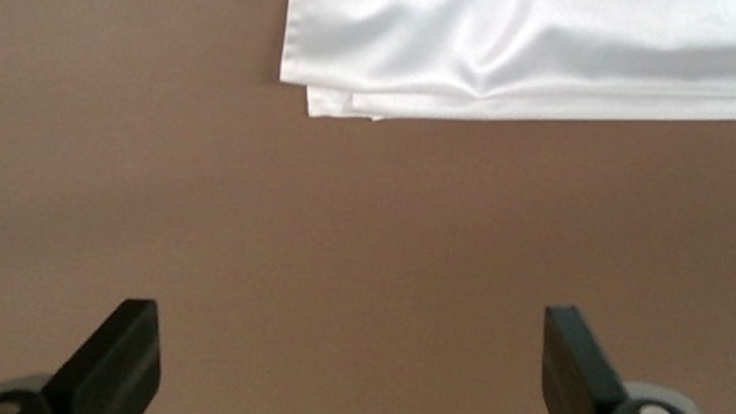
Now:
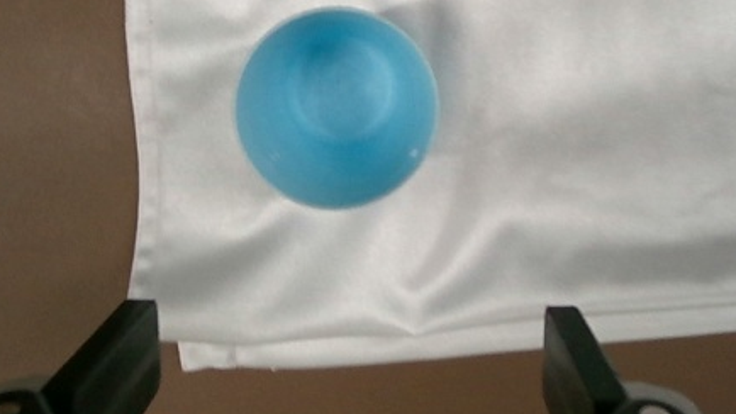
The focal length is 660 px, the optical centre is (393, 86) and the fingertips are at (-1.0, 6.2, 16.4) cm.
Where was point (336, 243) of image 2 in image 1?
[429, 27]
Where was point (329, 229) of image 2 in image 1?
[425, 17]
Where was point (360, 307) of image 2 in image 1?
[442, 75]
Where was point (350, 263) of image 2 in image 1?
[437, 42]
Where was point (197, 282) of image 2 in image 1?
[329, 45]
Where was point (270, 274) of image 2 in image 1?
[381, 44]
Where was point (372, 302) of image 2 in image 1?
[451, 72]
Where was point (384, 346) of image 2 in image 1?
[456, 106]
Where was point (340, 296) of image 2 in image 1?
[428, 65]
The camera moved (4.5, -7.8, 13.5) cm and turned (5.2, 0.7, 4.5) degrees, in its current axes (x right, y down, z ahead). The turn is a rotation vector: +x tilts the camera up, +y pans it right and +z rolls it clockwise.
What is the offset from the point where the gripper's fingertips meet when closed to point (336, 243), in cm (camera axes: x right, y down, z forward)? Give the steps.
Match in image 1: (429, 27)
Lens distortion: small
With the camera's turn undone = (429, 27) rotated by (-5.2, -0.7, -4.5) degrees = (418, 85)
Shift in y = 85 - 243 = -158 px
Pixels from centre = 85 - 86 = -1 px
Depth = (focal length · move down - pixels from centre · move ahead) / shift = (660 · (-7.8) - (-1) · 13.5) / (-158) = (-5148 - (-13.5)) / (-158) = -5134.5 / (-158) = 32.5 cm
Right of the camera = (x - centre x) · depth / focal length = (336 - 393) · 32.5 / 660 = -2.8 cm
Down from the camera = (y - centre y) · depth / focal length = (243 - 86) · 32.5 / 660 = 7.7 cm
Offset = (right, down, depth) - fingertips = (-2.8, 7.7, 32.5) - (-1.0, 6.2, 16.4) = (-1.8, 1.5, 16.1) cm
Between the fingers? no
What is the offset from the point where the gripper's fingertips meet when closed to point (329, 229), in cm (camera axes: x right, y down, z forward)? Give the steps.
Match in image 1: (425, 17)
Lens distortion: small
With the camera's turn undone = (425, 17) rotated by (-5.2, -0.7, -4.5) degrees = (414, 75)
Shift in y = 75 - 229 = -154 px
Pixels from centre = 75 - 86 = -11 px
Depth = (focal length · move down - pixels from centre · move ahead) / shift = (660 · (-7.8) - (-11) · 13.5) / (-154) = (-5148 - (-148.5)) / (-154) = -4999.5 / (-154) = 32.5 cm
Right of the camera = (x - centre x) · depth / focal length = (329 - 393) · 32.5 / 660 = -3.2 cm
Down from the camera = (y - centre y) · depth / focal length = (229 - 86) · 32.5 / 660 = 7.0 cm
Offset = (right, down, depth) - fingertips = (-3.2, 7.0, 32.5) - (-1.0, 6.2, 16.4) = (-2.2, 0.8, 16.1) cm
Between the fingers? no
